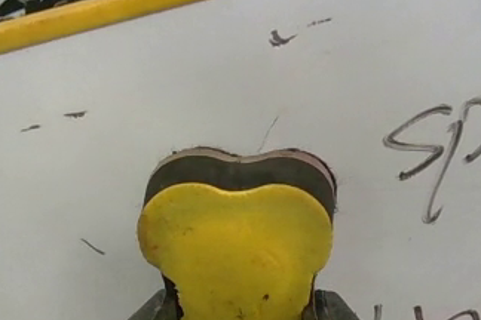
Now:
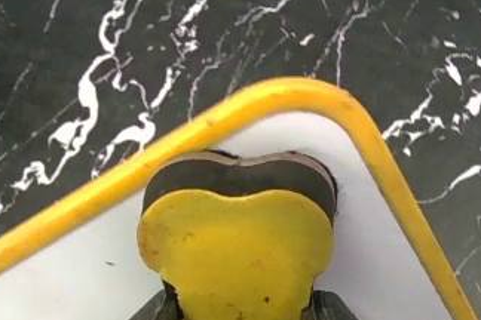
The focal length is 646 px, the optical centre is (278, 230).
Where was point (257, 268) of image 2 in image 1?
moved
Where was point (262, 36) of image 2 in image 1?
out of view
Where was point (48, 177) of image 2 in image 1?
hidden
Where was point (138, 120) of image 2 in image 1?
out of view
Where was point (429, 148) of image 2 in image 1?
out of view
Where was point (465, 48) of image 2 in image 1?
out of view
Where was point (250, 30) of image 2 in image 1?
out of view
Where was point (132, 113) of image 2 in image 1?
out of view
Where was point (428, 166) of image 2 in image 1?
out of view
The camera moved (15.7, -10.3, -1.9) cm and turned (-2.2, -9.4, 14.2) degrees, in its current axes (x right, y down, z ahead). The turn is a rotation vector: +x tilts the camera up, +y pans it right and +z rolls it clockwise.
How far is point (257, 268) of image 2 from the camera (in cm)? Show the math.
Same point in image 1: it moved, so can't triangulate
Depth ≈ 12.5 cm
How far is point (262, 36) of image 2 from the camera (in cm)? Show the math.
Same point in image 1: out of view, so can't triangulate
Depth ≈ 36.3 cm
